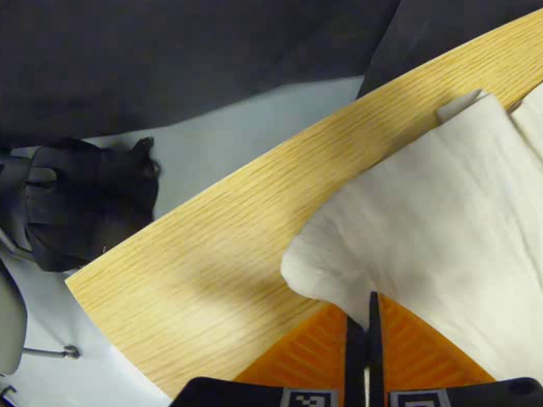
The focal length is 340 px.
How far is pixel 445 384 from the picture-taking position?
0.070 metres

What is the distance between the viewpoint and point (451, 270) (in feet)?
0.522

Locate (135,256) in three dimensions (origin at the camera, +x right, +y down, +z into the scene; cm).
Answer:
(-7.8, 3.5, 17.5)

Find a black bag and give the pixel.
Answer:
[81,201]

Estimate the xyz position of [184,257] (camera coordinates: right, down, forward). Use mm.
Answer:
(-48, 33, 173)

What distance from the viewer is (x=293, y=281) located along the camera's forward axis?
0.527 feet

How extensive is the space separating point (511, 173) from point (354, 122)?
0.105 metres

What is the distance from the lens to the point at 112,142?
765 mm

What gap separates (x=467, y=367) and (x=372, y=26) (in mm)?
660

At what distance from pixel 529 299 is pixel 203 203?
20.5 centimetres

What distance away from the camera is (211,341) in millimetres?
166

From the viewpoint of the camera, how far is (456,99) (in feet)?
0.579

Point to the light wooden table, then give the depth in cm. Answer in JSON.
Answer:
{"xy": [200, 278], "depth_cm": 17.1}

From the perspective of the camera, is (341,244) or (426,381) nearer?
(426,381)

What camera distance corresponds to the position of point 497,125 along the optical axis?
6.46 inches

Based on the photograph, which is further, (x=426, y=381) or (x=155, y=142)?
(x=155, y=142)

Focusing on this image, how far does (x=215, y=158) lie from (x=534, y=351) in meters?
0.752

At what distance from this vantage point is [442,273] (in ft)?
0.524

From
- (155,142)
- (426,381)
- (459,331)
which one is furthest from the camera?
(155,142)
